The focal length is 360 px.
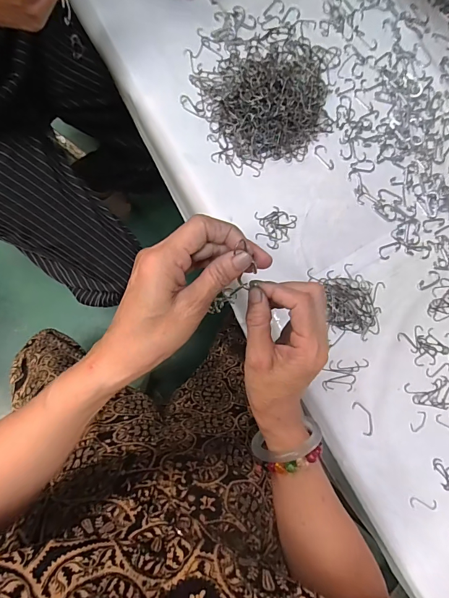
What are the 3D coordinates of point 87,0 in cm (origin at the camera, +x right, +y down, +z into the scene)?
(-16.9, -36.9, 44.7)

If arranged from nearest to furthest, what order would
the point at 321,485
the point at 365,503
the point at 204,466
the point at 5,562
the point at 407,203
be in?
the point at 5,562, the point at 321,485, the point at 204,466, the point at 365,503, the point at 407,203

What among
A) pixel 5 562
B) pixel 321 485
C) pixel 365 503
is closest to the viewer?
pixel 5 562

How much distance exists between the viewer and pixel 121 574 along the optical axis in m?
0.24

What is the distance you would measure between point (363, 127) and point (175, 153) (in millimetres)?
259

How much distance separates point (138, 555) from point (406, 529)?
1.157ft

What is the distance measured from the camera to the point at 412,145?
49.7 centimetres

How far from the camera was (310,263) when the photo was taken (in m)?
0.46

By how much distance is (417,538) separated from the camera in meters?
0.44

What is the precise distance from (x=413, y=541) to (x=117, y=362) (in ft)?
1.45

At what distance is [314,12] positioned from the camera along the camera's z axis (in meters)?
0.50

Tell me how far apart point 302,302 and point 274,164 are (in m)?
0.27

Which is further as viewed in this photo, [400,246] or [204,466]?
[400,246]

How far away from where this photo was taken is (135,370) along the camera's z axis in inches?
9.31

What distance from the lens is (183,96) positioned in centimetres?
45.7

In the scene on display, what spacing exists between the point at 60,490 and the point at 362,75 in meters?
0.63

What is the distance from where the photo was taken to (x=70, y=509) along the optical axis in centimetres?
33.9

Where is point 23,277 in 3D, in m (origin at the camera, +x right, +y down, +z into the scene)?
(-0.640, -0.067, 1.151)

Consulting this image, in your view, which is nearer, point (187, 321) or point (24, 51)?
point (187, 321)

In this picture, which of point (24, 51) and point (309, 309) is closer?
point (309, 309)

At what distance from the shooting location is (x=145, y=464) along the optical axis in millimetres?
377

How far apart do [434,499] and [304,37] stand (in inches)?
24.68

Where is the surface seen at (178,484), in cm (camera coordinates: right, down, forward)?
(-4.6, 18.5, 36.1)
